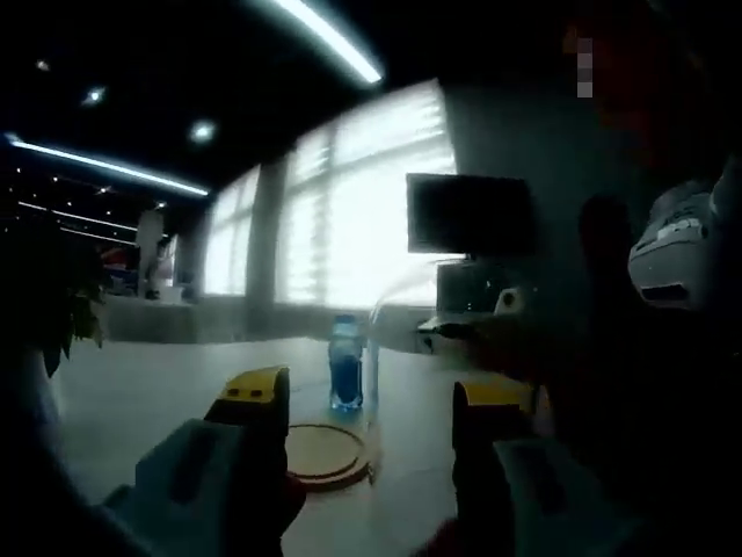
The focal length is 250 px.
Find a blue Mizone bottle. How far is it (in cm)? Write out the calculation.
Pixel: (346, 347)
Edge pixels: (329, 363), (361, 363)
Apparent size = 361 - 329 = 32 px
True size ≈ 6.3 cm
Distance = focal length × true size / apparent size = 250 × 6.3 / 32 = 49.2 cm
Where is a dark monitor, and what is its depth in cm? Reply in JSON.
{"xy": [472, 215], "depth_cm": 101.8}
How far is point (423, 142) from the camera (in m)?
1.630
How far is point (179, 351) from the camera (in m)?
0.673
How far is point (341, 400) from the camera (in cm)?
44.6
